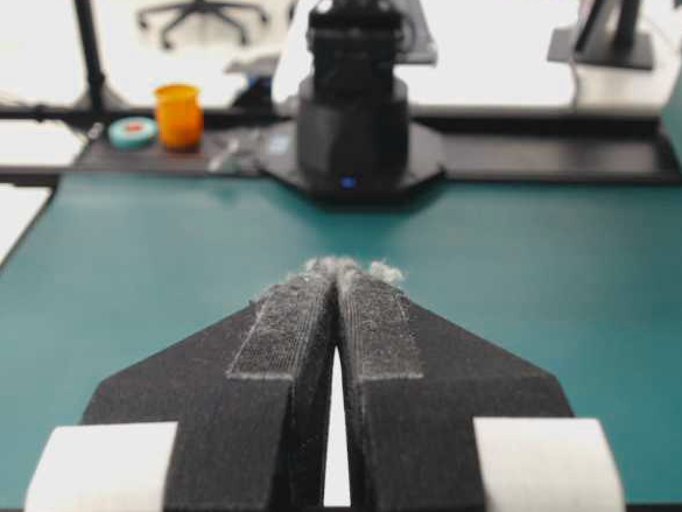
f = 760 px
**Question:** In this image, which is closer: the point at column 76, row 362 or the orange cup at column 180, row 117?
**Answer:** The point at column 76, row 362 is nearer the lens.

